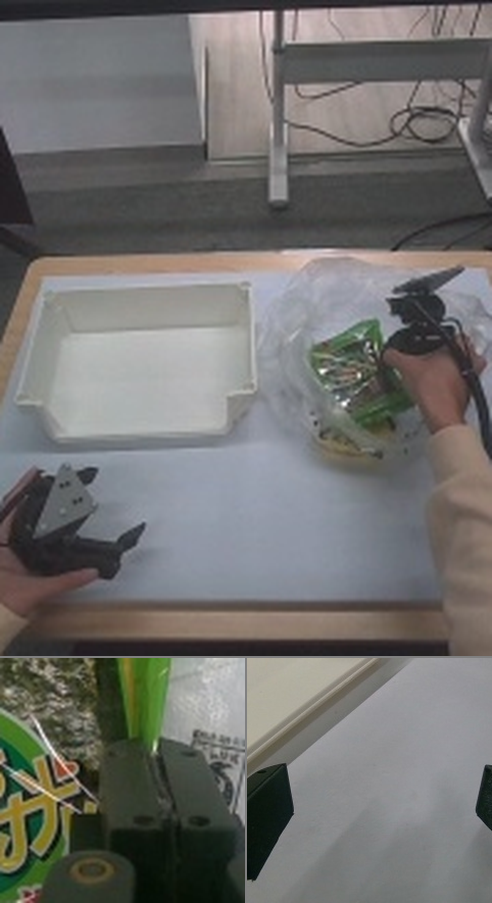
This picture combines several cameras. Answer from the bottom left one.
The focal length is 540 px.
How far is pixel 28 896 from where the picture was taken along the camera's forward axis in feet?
0.357

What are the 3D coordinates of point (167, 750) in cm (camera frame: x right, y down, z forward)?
(0.9, -0.6, 10.7)

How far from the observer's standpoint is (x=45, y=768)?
0.110 m

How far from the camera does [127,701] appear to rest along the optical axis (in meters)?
0.110

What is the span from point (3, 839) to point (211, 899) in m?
0.047

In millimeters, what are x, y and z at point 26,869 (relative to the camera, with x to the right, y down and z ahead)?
(-20, 18, 109)

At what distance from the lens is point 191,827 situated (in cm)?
8.0

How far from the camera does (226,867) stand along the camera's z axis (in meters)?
0.075

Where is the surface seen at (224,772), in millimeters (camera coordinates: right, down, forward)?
(25, -2, 137)

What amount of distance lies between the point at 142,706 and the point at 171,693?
0.034 m

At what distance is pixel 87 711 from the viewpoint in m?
0.110

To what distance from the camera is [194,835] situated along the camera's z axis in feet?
0.262

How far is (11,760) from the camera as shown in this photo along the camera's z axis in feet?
0.360

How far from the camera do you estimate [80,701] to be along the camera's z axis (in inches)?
4.30
